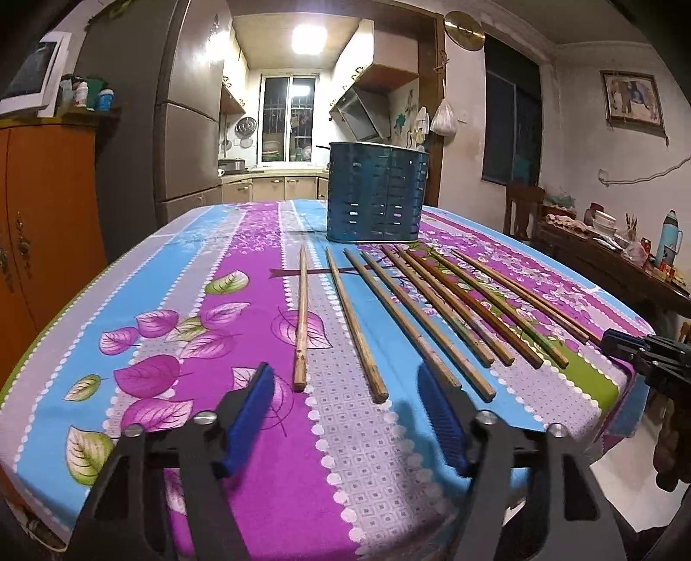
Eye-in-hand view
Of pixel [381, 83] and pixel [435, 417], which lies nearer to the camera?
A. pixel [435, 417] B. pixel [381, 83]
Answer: A
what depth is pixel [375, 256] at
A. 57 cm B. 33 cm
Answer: B
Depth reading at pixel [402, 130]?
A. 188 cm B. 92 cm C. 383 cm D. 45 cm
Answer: A
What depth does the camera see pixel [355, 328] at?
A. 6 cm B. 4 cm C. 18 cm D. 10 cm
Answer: C
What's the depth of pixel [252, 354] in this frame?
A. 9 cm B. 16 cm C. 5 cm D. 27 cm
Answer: B
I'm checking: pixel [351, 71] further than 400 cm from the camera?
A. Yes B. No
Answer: B
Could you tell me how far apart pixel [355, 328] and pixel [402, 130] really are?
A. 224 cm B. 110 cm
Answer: A
